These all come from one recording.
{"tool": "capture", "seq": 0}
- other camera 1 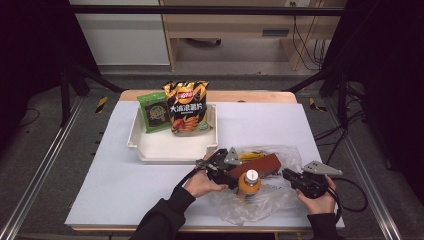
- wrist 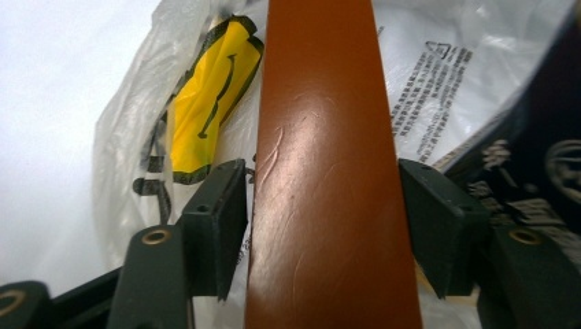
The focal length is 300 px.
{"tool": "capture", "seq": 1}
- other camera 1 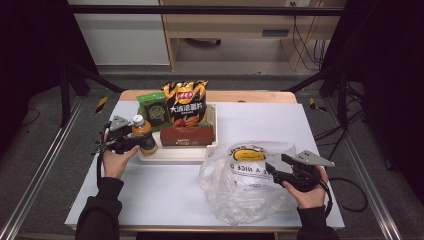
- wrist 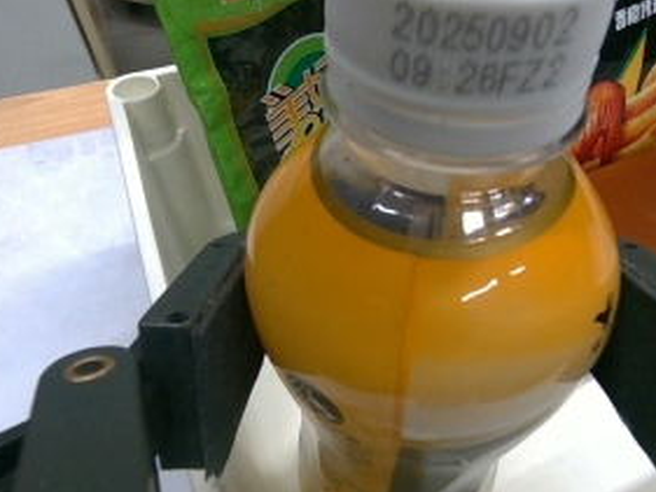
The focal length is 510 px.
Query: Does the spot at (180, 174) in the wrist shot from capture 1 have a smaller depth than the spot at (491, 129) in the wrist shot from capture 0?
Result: no
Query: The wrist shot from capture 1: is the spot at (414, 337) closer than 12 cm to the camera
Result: yes
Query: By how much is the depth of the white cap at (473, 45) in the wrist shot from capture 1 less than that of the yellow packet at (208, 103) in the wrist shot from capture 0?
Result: 10.7 cm
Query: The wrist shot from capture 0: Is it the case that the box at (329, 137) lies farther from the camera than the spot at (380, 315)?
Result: yes
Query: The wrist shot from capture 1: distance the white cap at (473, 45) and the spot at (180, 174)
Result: 18.2 cm
